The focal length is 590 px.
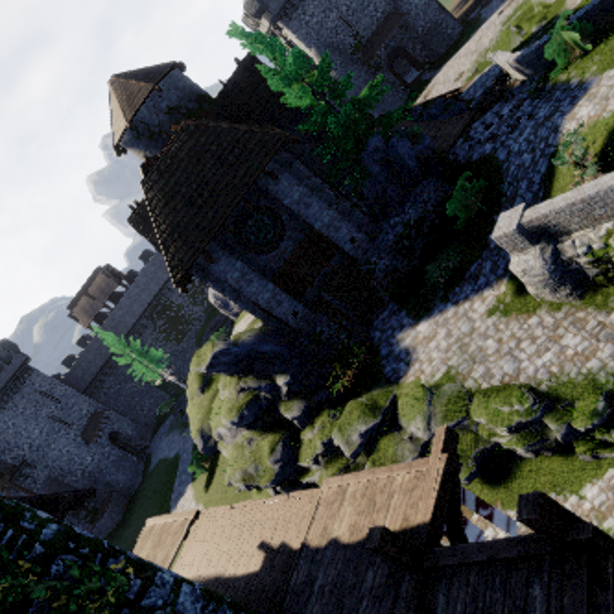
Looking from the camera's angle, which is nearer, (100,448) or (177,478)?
(177,478)

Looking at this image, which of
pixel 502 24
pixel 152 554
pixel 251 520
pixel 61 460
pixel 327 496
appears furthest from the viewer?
pixel 61 460

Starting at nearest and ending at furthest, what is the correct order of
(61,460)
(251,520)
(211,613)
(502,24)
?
1. (211,613)
2. (251,520)
3. (502,24)
4. (61,460)

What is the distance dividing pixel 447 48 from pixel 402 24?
483cm

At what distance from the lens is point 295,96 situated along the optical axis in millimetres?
24038

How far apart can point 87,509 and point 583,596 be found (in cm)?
5544

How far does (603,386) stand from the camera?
46.9 ft

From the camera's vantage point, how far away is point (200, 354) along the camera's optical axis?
26062mm

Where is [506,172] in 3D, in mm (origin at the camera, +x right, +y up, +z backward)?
(7072, 4748, -20266)

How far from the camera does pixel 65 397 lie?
60.8 meters

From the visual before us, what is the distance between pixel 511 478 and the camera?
55.1 ft

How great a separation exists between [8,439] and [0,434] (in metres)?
0.76

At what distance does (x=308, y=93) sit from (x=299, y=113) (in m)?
9.24

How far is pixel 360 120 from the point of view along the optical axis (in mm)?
23830

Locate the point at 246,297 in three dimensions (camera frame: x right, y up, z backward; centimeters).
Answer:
(-234, 37, -2411)

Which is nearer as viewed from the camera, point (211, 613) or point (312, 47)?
point (211, 613)

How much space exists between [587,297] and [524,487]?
5766 millimetres

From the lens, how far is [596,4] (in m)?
19.3

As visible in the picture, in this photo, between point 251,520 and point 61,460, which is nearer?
point 251,520

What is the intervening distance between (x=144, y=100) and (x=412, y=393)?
22.6m

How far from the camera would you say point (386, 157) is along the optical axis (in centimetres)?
2336

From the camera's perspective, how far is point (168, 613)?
35.1 ft

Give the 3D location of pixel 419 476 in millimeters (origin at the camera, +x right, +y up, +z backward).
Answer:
(2102, -3121, -10661)
